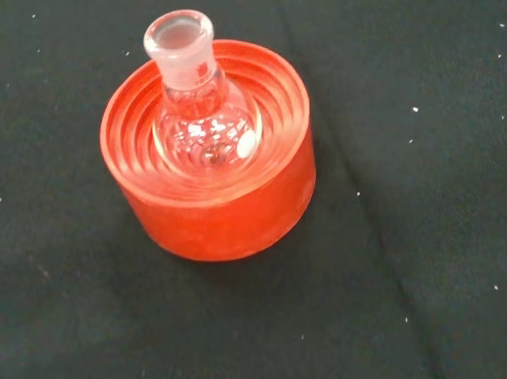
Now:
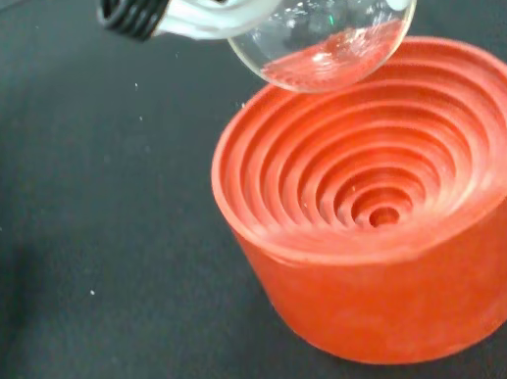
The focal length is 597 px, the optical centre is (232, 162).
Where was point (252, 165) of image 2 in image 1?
[129, 123]
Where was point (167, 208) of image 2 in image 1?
[61, 136]
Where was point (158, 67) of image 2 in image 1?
[54, 1]
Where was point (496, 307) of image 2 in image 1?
[275, 231]
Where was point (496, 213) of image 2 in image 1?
[273, 181]
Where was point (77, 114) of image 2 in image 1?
out of view
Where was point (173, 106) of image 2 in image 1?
[67, 43]
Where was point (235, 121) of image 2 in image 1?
[119, 91]
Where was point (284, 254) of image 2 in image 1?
[145, 196]
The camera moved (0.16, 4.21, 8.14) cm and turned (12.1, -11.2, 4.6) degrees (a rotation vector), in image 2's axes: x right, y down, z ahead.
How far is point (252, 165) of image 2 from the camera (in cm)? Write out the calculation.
Match in image 1: (129, 123)
Lens distortion: small
Corrected for the turn = (129, 123) rotated by (-12.1, 11.2, -4.6) degrees = (249, 253)
Shift in y = 253 − 165 = 88 px
Pixels from centre = 253 − 162 = 91 px
Depth = (focal length × move down − pixels from centre × move ahead) / shift = (597 × 4.21 − 91 × 8.14) / 88 = (2513.37 − 740.74) / 88 = 1772.63 / 88 = 20.1 cm
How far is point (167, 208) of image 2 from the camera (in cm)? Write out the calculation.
Match in image 1: (61, 136)
Lens distortion: small
Corrected for the turn = (61, 136) rotated by (-12.1, 11.2, -4.6) degrees = (184, 271)
Shift in y = 271 − 208 = 63 px
Pixels from centre = 271 − 162 = 109 px
Depth = (focal length × move down − pixels from centre × move ahead) / shift = (597 × 4.21 − 109 × 8.14) / 63 = (2513.37 − 887.26) / 63 = 1626.11 / 63 = 25.8 cm
